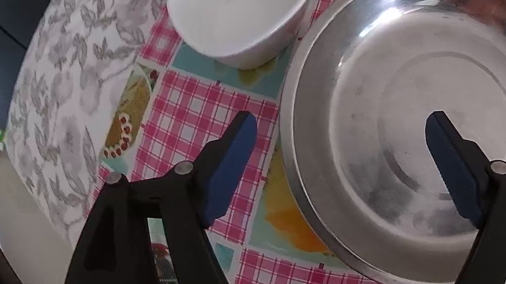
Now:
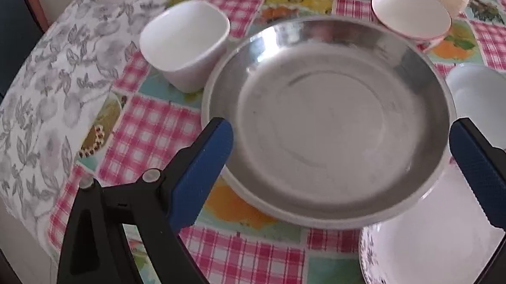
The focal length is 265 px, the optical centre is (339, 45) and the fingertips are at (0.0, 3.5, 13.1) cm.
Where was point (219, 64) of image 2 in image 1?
[312, 32]
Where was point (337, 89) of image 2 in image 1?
[463, 82]
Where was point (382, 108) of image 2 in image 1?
out of view
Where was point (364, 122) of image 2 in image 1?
[491, 132]
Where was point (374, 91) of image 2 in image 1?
[503, 87]
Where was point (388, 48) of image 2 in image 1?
out of view
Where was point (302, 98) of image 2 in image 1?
[417, 88]
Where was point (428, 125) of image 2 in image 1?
out of view
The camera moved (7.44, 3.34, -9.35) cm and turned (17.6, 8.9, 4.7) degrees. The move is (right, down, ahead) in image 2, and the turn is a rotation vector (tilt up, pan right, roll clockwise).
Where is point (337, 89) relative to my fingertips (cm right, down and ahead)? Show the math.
Match in image 1: (463, 82)
Lens distortion: too large to triangulate
Estimated depth: about 28.1 cm
Right of the camera = (x - centre x) * depth / focal length = (337 - 339) * 28.1 / 265 = -0.2 cm
Down from the camera = (y - centre y) * depth / focal length = (89 - 45) * 28.1 / 265 = 4.7 cm
From the fingertips = (right, down, depth) - fingertips = (-0.2, 4.7, 28.1) - (0.0, 3.5, 13.1) = (-0.2, 1.2, 15.0) cm
Would closing now pinch that exact spot? no
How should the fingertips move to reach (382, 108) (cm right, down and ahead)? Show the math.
Match in image 1: out of view, so can't triangulate
Estimated depth: about 26.7 cm
Right of the camera: about 4.5 cm
Down from the camera: about 6.6 cm
From the fingertips = (right, down, depth) - fingertips = (4.5, 6.6, 26.7) - (0.0, 3.5, 13.1) = (4.5, 3.1, 13.6) cm
Would closing now pinch that exact spot? no
